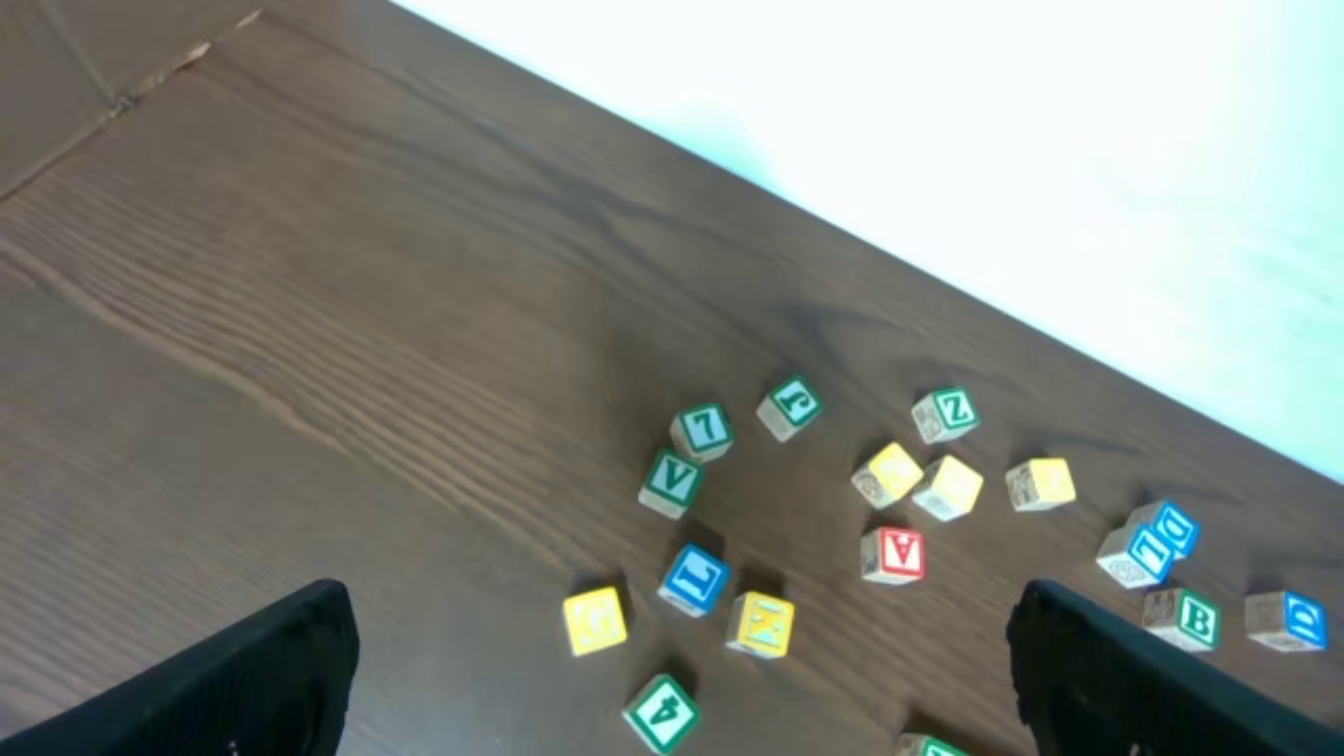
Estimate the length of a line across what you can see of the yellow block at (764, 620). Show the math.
Physical span ~ 3.2 cm
Edge pixels: (759, 653), (768, 597)
Apparent span = sqrt((768 - 759)**2 + (653 - 597)**2) = 57 px
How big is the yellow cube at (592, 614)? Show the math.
Physical span ~ 2.9 cm
Edge pixels: (587, 594), (601, 647)
Apparent span = sqrt((601 - 587)**2 + (647 - 594)**2) = 55 px
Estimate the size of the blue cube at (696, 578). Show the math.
Physical span ~ 3.5 cm
Edge pixels: (680, 609), (709, 556)
Apparent span = sqrt((709 - 680)**2 + (609 - 556)**2) = 60 px
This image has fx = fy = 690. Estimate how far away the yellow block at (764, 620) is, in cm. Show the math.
Distance from the camera = focal length * physical span / apparent span = 690 * 3.2 / 57 = 38.7 cm
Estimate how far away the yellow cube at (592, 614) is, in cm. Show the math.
Distance from the camera = focal length * physical span / apparent span = 690 * 2.9 / 55 = 36.4 cm
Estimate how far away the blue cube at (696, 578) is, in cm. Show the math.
Distance from the camera = focal length * physical span / apparent span = 690 * 3.5 / 60 = 40.2 cm
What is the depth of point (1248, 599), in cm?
49.4
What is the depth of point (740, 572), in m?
0.438
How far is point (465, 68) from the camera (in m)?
0.577
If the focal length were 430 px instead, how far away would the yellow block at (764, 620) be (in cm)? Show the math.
Distance from the camera = focal length * physical span / apparent span = 430 * 3.2 / 57 = 24.1 cm
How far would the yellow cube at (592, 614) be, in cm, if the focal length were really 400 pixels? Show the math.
Distance from the camera = focal length * physical span / apparent span = 400 * 2.9 / 55 = 21.1 cm
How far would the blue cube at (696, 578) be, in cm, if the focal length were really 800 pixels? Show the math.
Distance from the camera = focal length * physical span / apparent span = 800 * 3.5 / 60 = 46.7 cm
